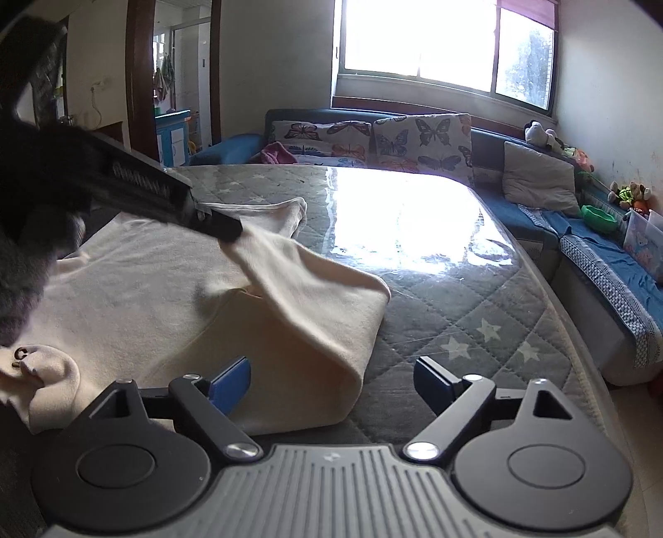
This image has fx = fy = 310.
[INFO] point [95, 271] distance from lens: 25.8 cm
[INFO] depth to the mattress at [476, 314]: 23.8 cm
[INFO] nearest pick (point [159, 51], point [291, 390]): point [291, 390]
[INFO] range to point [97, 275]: 25.2 cm
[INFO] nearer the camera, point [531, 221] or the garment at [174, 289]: the garment at [174, 289]
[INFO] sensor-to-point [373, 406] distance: 16.8 cm
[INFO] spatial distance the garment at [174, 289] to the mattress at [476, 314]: 25.5 cm
